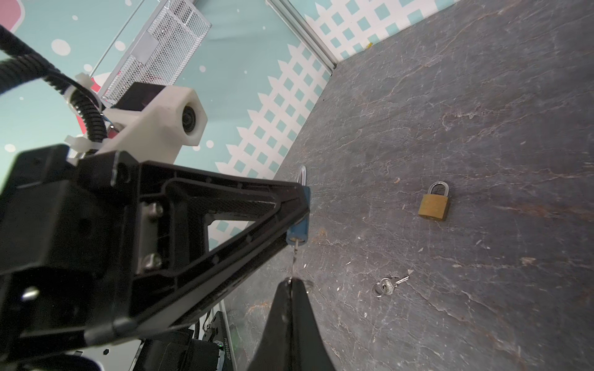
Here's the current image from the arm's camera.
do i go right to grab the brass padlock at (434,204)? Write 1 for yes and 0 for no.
1
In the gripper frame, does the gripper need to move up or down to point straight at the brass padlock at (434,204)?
Down.
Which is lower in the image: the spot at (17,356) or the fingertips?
The spot at (17,356).
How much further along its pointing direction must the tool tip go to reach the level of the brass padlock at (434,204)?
~12.5cm.
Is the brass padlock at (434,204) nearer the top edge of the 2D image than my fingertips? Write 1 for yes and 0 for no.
1.
